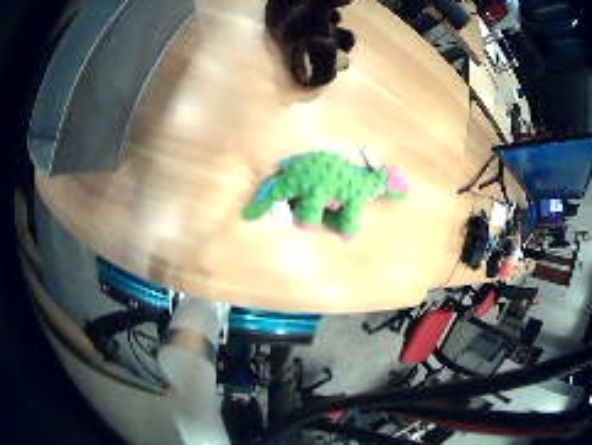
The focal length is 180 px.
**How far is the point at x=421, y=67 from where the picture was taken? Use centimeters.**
About 27.9 cm.

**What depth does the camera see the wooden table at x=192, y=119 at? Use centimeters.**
About 25.2 cm.

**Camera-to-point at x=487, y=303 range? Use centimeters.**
About 120.9 cm.

